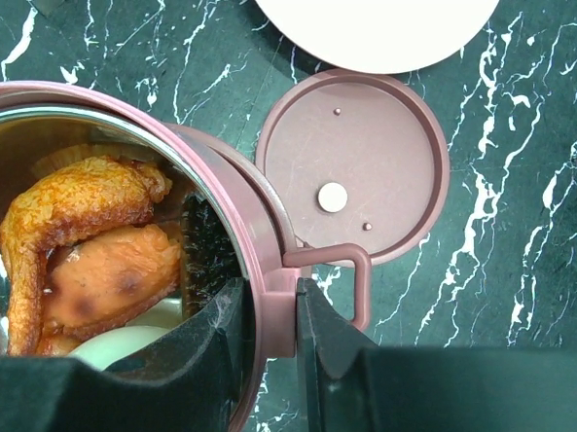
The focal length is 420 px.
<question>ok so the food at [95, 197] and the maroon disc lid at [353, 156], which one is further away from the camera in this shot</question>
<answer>The maroon disc lid, I'd say.</answer>
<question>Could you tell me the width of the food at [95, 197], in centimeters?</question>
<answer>6.7 centimeters wide.</answer>
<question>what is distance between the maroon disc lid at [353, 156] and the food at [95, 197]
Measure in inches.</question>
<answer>About 8.2 inches.</answer>
